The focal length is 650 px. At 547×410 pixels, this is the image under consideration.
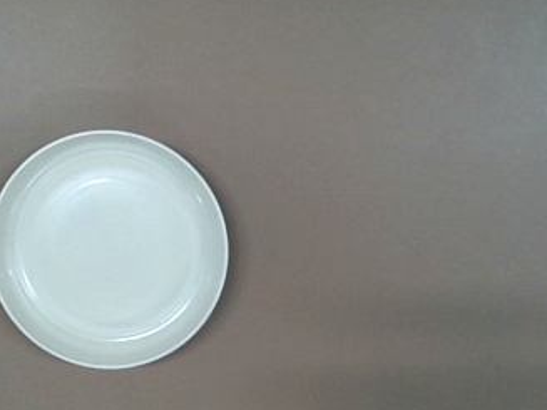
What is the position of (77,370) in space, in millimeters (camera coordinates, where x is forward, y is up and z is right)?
(547, -145, -172)

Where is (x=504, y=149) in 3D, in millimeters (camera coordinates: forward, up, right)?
(569, 45, 190)

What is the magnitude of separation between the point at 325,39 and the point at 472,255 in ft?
0.72

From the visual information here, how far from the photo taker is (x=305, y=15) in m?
0.54

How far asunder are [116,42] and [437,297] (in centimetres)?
34.6

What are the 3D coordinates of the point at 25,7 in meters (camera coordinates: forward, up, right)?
(0.519, 0.164, -0.205)

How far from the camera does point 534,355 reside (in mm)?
585

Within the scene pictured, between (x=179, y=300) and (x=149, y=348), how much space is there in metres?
0.05

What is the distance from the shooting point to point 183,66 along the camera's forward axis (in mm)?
536

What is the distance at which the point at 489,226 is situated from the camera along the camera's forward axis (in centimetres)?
57.3

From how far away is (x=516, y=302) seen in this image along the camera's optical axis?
58.0 centimetres

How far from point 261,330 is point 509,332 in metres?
0.21

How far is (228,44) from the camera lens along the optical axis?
53.9 centimetres

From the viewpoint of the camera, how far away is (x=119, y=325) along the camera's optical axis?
54.0 centimetres

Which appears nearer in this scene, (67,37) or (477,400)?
(67,37)

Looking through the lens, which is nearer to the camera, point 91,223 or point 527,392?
point 91,223

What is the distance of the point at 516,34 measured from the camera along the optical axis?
56.3cm

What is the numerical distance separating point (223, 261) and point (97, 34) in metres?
0.21

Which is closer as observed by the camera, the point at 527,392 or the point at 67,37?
the point at 67,37

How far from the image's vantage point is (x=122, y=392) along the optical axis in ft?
1.81

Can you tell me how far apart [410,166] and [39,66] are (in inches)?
12.65
